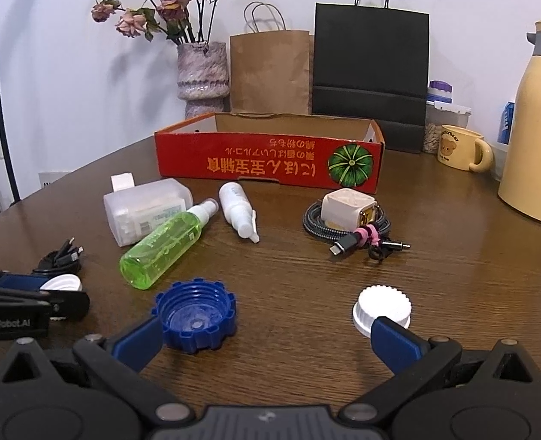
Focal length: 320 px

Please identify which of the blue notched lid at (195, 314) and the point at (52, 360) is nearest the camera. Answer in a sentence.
The blue notched lid at (195, 314) and the point at (52, 360) differ in depth, and the closer of them is the point at (52, 360).
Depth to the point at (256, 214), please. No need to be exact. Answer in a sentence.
Judging by eye, the point at (256, 214) is 35 cm from the camera.
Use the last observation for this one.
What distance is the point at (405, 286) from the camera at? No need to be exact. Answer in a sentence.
The range from the camera to the point at (405, 286) is 24 cm.
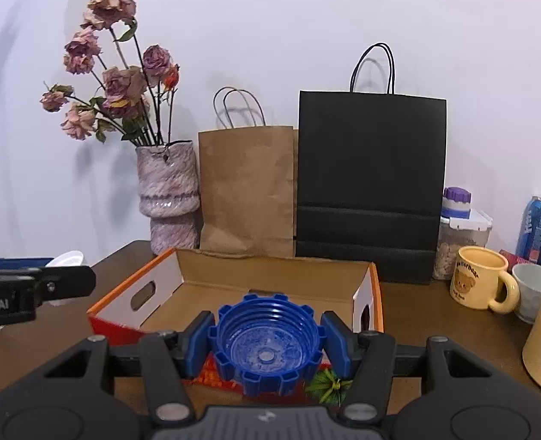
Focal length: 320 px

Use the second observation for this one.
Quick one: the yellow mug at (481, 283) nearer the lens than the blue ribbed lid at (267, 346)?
No
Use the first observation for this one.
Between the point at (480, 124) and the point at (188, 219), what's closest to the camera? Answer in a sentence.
The point at (480, 124) and the point at (188, 219) differ in depth, and the closer of them is the point at (188, 219).
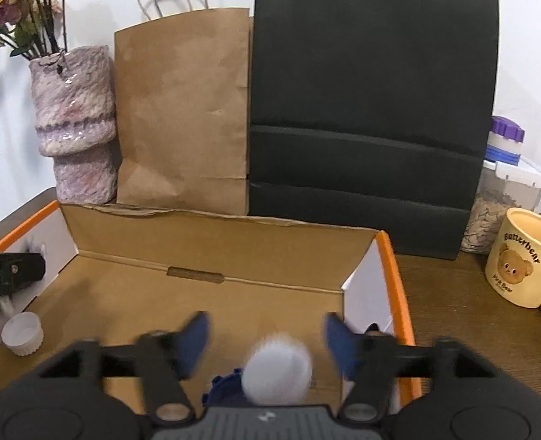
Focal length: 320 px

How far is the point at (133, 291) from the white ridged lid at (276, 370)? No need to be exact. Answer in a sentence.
Measured in 3D, the distance from the point at (133, 291) to the white ridged lid at (276, 370) is 21 cm.
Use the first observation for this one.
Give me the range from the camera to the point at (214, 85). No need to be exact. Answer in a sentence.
Judging by eye, the point at (214, 85) is 72 cm from the camera.
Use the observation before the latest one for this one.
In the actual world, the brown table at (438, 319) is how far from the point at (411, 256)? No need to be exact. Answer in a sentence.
The segment joining the brown table at (438, 319) and the point at (411, 256) has a length of 13 cm.
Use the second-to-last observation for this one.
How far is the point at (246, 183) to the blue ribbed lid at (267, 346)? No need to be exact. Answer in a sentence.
From the point at (246, 183) to the blue ribbed lid at (267, 346) it is 51 cm.
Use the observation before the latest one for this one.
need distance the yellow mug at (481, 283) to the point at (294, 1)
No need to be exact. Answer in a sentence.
Taking depth into account, the yellow mug at (481, 283) and the point at (294, 1) are 63 cm apart.
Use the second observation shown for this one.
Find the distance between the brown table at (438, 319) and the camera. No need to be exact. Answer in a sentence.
From the lens, the brown table at (438, 319) is about 41 cm away.
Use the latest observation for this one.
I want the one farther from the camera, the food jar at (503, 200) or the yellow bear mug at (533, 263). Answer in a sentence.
Between the food jar at (503, 200) and the yellow bear mug at (533, 263), the one lying at greater depth is the food jar.
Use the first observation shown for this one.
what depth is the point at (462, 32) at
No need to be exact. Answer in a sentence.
The point at (462, 32) sits 59 cm from the camera.
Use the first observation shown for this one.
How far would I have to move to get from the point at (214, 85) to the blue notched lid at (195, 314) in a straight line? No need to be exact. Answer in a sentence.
The point at (214, 85) and the blue notched lid at (195, 314) sit about 66 cm from each other.
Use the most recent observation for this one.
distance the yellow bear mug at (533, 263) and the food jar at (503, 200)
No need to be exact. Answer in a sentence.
The food jar at (503, 200) lies at a distance from the yellow bear mug at (533, 263) of about 9 cm.
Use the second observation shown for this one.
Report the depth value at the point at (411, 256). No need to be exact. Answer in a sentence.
From the lens, the point at (411, 256) is about 52 cm away.
